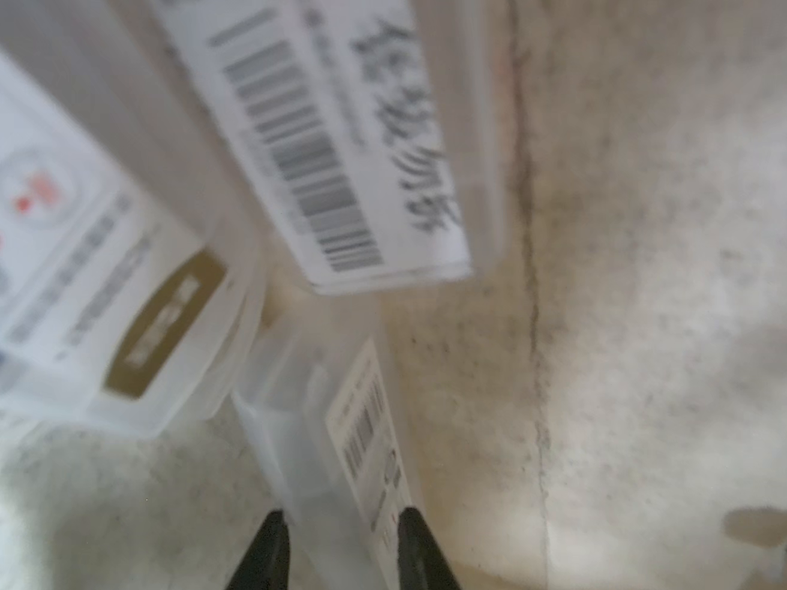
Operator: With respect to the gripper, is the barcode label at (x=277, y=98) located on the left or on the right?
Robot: Left
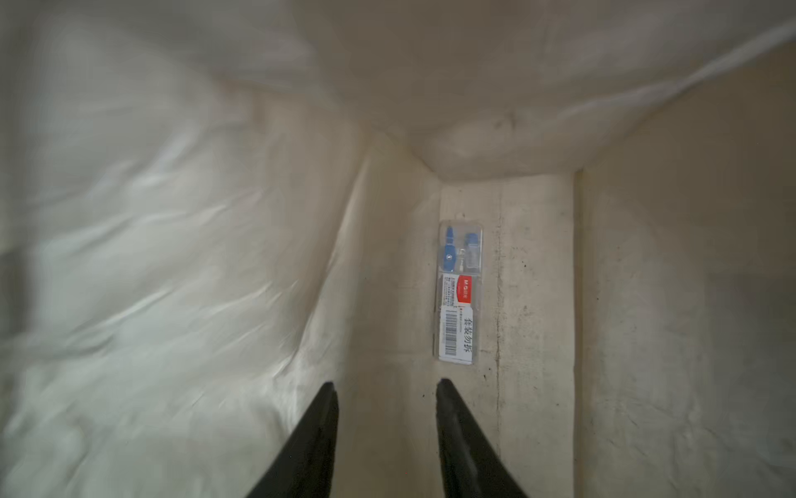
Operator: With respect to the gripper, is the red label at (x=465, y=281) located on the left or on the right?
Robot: Right
